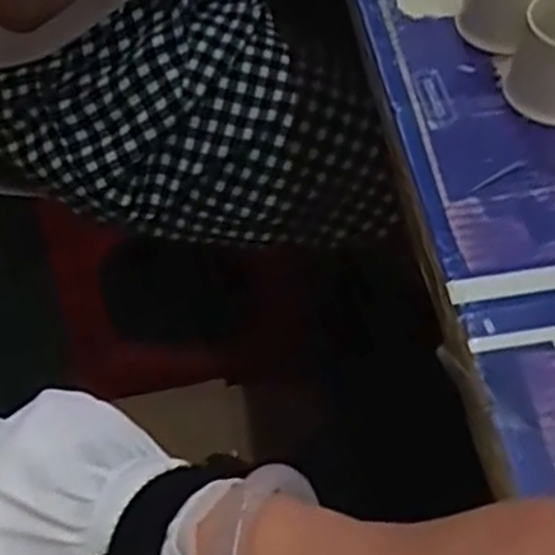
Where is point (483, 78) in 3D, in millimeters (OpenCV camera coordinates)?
(119, -115, 451)

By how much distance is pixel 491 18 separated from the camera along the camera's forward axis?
0.45m

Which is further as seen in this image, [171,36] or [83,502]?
[171,36]

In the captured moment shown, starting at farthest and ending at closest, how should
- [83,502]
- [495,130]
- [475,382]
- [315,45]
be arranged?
[315,45]
[495,130]
[475,382]
[83,502]

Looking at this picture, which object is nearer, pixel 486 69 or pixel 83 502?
pixel 83 502

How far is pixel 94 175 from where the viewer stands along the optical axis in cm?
64.4

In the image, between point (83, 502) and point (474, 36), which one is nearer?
point (83, 502)

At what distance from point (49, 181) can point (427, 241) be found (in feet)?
1.27

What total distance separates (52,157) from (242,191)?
0.16 metres

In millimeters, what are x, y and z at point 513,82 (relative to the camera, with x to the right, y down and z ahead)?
(134, -111, 443)

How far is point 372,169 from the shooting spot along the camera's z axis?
26.29 inches

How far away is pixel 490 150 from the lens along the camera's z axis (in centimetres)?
41.8

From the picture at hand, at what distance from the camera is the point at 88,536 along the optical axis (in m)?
0.27

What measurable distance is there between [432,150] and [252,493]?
229 millimetres

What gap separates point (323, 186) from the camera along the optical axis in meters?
0.68

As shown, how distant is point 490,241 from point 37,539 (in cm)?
24.4

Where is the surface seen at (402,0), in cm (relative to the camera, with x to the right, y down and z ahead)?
(7.9, -17.5, 49.2)

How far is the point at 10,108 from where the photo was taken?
25.33 inches

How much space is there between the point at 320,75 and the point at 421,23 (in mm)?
196

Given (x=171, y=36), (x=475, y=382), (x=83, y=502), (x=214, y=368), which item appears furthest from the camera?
(x=214, y=368)

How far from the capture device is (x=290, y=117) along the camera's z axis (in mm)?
650

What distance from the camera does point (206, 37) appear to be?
655 millimetres

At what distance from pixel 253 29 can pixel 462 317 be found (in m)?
0.40
